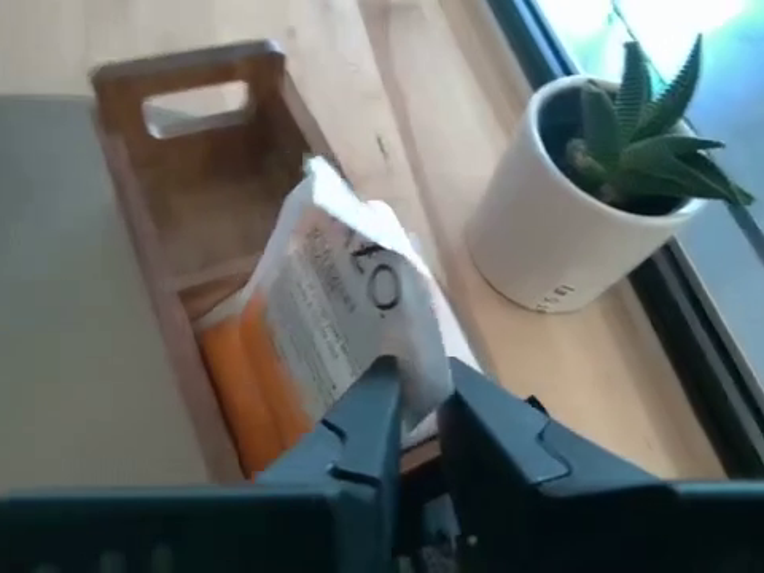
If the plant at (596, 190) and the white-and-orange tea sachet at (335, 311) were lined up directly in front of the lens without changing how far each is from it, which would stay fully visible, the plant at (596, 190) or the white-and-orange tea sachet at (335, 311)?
the white-and-orange tea sachet
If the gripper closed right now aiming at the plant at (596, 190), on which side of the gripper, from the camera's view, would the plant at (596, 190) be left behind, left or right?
right
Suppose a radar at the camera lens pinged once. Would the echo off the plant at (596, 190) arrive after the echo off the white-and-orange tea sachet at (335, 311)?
yes
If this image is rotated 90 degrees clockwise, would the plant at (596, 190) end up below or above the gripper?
below
